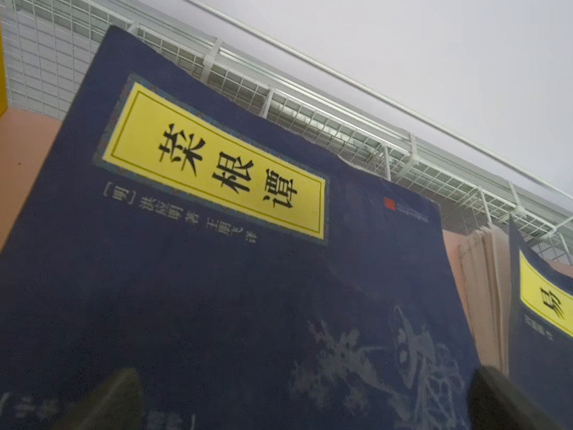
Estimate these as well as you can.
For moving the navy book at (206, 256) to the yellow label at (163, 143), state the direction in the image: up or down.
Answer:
up
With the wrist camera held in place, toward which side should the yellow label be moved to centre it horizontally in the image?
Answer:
right
